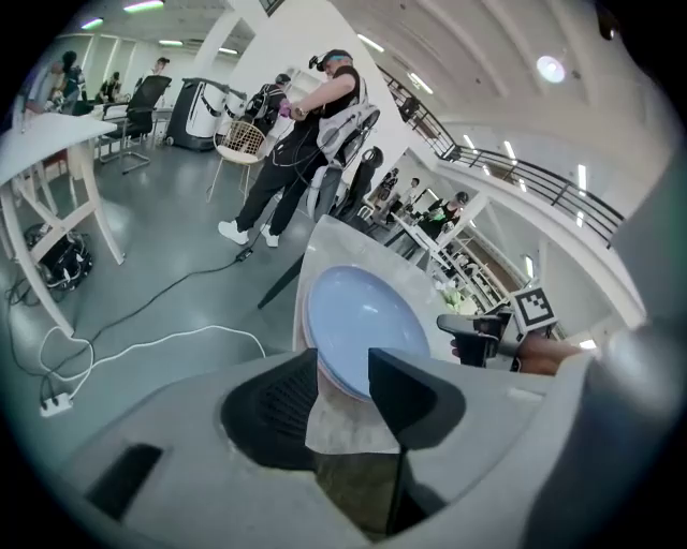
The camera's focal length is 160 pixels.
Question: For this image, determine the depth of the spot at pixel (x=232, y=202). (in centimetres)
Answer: ~141.3 cm

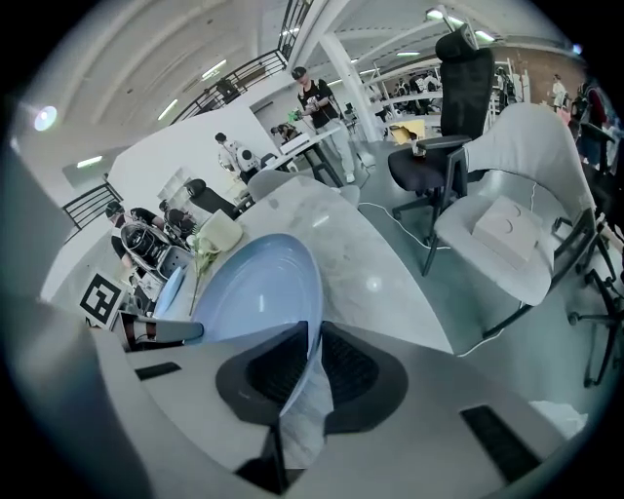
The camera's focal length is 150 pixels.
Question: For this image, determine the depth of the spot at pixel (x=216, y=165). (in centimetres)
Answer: ~264.4 cm

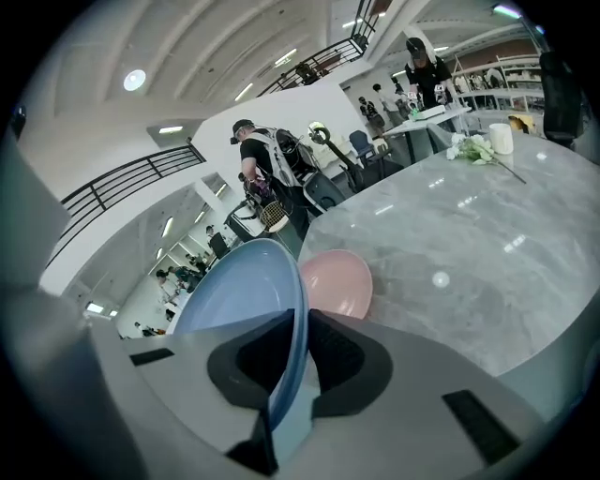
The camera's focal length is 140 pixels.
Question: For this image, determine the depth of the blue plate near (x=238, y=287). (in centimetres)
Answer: ~18.2 cm

